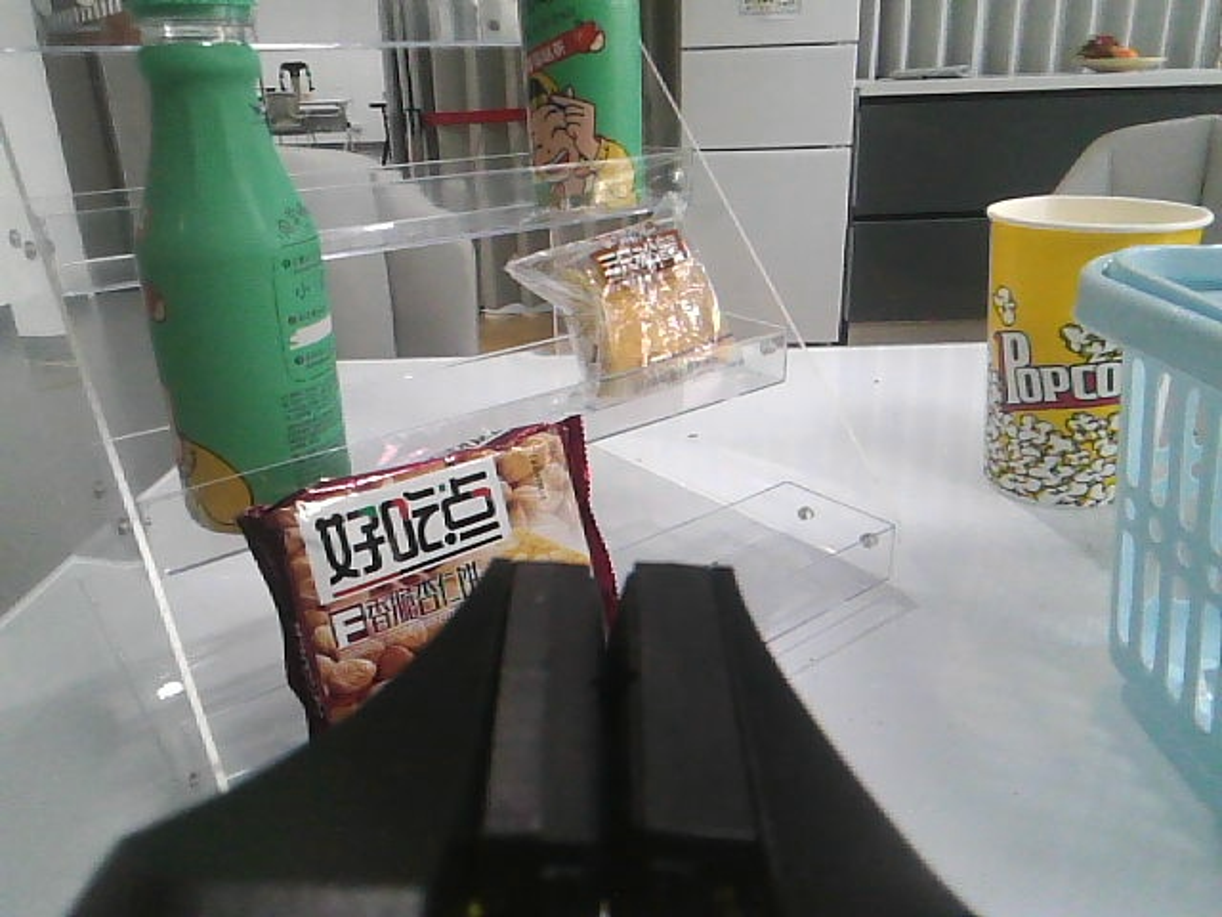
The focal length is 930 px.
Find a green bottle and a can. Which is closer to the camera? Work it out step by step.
Green bottle: at (239, 308), depth: about 34.1 cm
Can: at (583, 106), depth: about 50.5 cm
Comparison: 34.1 < 50.5
Answer: green bottle
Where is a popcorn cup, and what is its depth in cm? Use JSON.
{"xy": [1070, 344], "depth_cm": 54.6}
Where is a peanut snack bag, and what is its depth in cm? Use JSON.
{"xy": [430, 554], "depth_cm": 35.7}
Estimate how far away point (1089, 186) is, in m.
1.594
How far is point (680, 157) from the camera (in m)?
0.547
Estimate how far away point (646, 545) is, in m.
0.562
